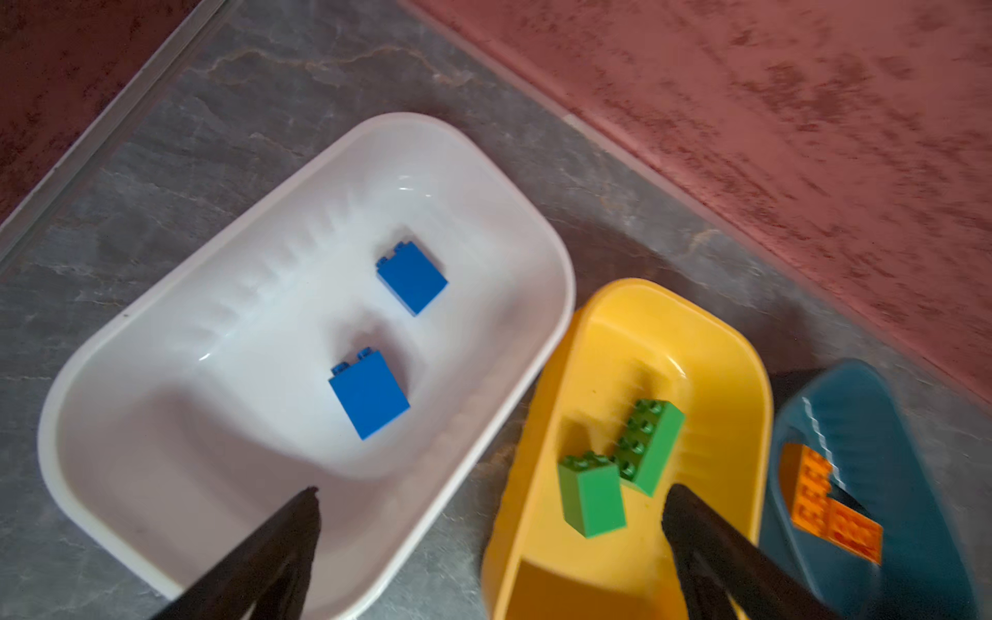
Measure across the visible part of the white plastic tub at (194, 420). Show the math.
True size ≈ 16.4 cm
Edges: (195, 252), (443, 506)
Size in the image = √((443 - 195)² + (506 - 252)²) = 355 px
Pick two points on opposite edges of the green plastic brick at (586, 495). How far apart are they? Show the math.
True size ≈ 4.0 cm
Edges: (562, 499), (620, 490)
Size in the image = √((620 - 562)² + (499 - 490)²) = 59 px
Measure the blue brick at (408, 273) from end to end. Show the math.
True size ≈ 3.8 cm
Edges: (393, 256), (431, 300)
Size in the image = √((431 - 393)² + (300 - 256)²) = 58 px
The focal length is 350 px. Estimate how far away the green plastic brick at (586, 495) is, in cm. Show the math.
Depth = focal length · true size / size in the image = 350 · 4.0 / 59 = 23.7 cm
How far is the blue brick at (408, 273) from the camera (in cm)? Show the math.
Depth = focal length · true size / size in the image = 350 · 3.8 / 58 = 22.9 cm
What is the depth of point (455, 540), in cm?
23.7
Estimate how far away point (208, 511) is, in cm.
18.4
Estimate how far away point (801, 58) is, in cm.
23.8
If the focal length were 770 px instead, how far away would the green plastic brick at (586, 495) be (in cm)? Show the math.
Depth = focal length · true size / size in the image = 770 · 4.0 / 59 = 52.2 cm
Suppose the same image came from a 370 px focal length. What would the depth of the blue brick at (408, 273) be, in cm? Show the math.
Depth = focal length · true size / size in the image = 370 · 3.8 / 58 = 24.2 cm
